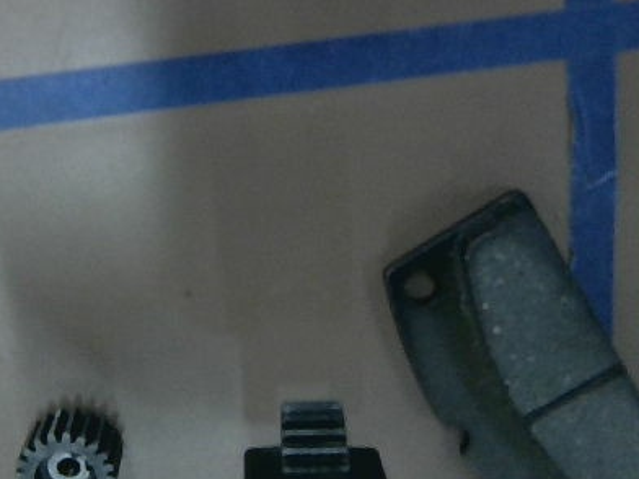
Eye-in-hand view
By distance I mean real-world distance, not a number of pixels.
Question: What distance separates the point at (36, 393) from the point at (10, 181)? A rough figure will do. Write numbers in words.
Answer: five centimetres

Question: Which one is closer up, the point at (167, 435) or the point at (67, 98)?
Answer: the point at (67, 98)

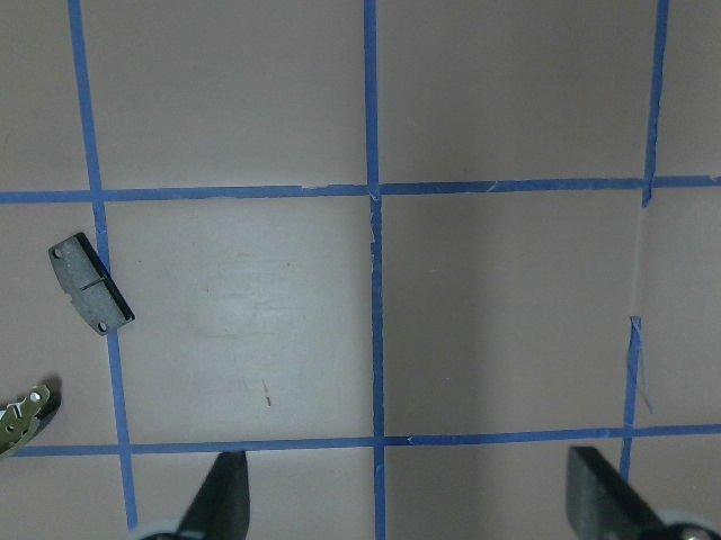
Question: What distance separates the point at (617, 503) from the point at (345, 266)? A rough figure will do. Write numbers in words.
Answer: thirty-seven centimetres

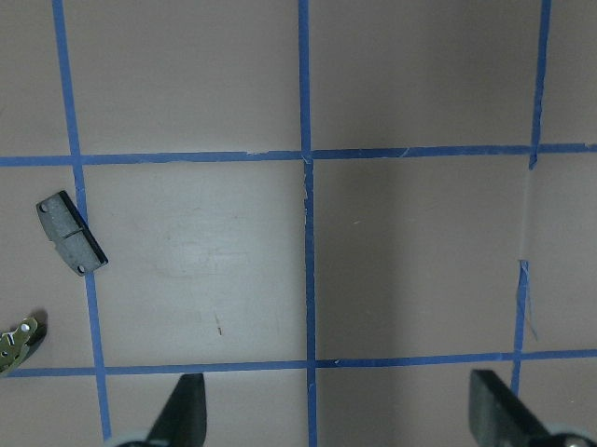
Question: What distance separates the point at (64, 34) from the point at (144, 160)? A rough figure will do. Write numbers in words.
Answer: fourteen centimetres

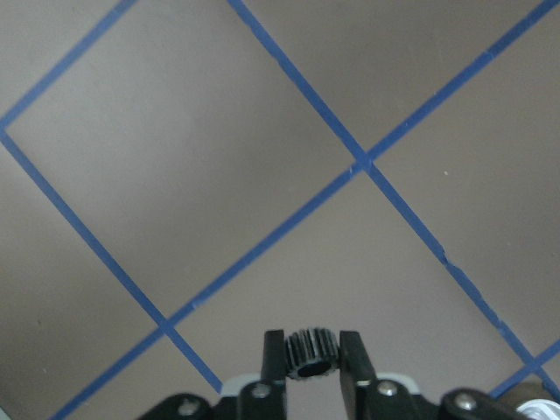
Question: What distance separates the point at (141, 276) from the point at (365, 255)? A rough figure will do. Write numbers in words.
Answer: twenty-one centimetres

